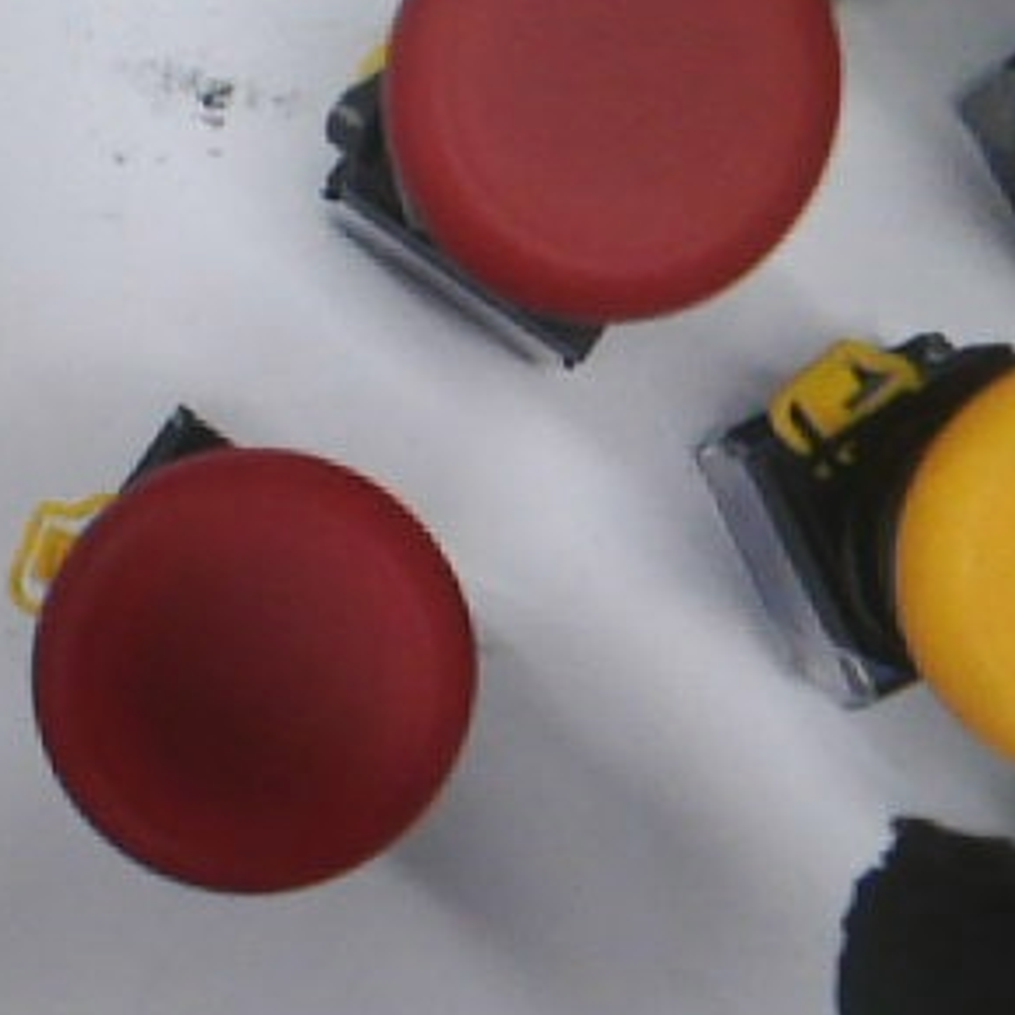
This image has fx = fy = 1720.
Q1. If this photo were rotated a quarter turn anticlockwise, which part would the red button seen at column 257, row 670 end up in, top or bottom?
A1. bottom

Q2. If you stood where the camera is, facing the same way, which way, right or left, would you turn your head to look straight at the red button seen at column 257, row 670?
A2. left

